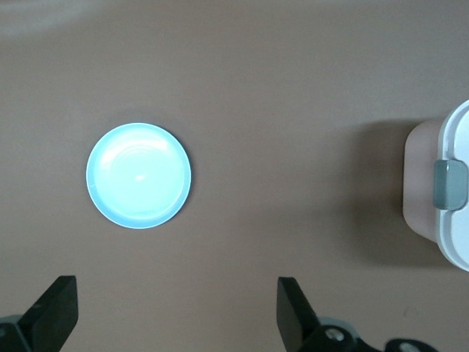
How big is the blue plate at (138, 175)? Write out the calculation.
Real size ≈ 18.5 cm
Opposite edges: (138, 123), (138, 228)
Size in pixels = 228 − 123 = 105 px
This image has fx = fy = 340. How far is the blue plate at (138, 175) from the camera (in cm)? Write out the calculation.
Depth = focal length × real size ÷ size in pixels = 340 × 18.5 ÷ 105 = 59.9 cm
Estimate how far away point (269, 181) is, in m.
0.600
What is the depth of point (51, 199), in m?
0.622
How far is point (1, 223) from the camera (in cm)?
62.9
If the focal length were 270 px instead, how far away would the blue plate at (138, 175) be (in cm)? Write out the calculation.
Depth = focal length × real size ÷ size in pixels = 270 × 18.5 ÷ 105 = 47.6 cm
